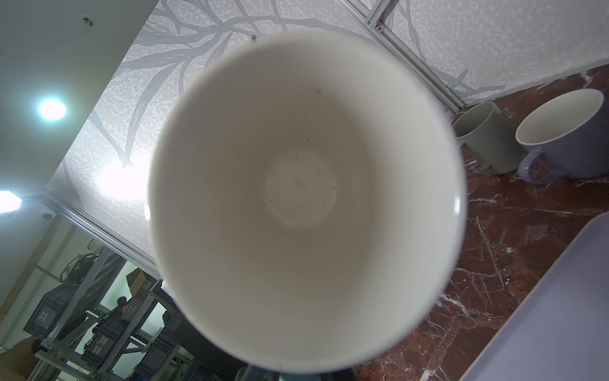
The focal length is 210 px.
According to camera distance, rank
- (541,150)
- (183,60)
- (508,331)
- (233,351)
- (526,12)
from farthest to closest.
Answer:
(183,60)
(526,12)
(541,150)
(508,331)
(233,351)

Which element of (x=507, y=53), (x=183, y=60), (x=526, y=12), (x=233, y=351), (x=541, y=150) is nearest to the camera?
(x=233, y=351)

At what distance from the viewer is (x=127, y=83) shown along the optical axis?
66.8 centimetres

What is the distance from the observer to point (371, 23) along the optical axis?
2.129 feet

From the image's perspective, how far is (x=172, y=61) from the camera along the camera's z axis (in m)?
0.668

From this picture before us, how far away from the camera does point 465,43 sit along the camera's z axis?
55.2 cm

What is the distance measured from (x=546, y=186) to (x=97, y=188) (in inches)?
43.96

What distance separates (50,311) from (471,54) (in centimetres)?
321.3

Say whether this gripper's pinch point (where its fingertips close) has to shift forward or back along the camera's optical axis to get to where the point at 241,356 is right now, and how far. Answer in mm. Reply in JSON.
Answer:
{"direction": "back", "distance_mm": 37}

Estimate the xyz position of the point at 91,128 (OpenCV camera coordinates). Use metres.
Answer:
(-0.647, -0.188, 0.677)

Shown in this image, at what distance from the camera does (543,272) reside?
288 mm

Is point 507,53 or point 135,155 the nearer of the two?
point 507,53

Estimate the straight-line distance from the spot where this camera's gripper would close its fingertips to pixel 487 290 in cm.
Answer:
39.1

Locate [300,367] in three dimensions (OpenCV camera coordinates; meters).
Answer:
(0.001, 0.044, 0.058)

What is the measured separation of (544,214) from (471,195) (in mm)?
134

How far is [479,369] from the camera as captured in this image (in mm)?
280

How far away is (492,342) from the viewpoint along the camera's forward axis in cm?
28.0

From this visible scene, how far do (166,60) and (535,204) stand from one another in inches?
37.09

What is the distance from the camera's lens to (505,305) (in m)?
0.302

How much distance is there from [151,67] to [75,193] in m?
0.460

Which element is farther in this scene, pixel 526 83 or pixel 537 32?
pixel 526 83

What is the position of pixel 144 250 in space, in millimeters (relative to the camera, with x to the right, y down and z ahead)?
(-526, 189, 740)

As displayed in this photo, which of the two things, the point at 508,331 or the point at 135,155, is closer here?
the point at 508,331

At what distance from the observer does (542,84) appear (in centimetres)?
46.8

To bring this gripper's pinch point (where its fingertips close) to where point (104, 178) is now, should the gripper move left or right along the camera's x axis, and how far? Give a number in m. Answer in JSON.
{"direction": "left", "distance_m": 0.627}

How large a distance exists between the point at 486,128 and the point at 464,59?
1.089 feet

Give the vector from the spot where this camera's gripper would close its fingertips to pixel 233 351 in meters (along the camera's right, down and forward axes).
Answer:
(-0.016, -0.011, -0.037)
